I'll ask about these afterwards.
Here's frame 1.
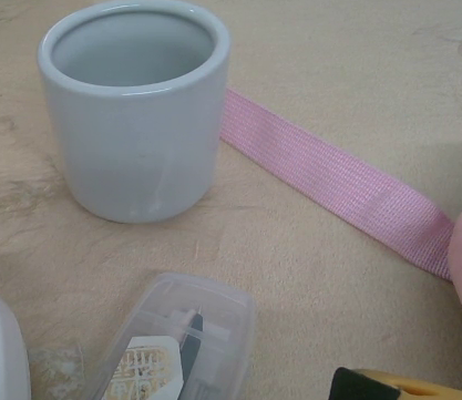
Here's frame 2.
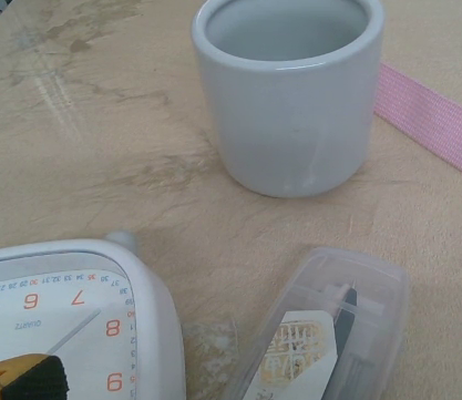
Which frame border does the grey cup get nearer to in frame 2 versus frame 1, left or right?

right

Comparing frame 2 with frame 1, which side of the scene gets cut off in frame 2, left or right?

right

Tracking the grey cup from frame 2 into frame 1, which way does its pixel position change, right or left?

left

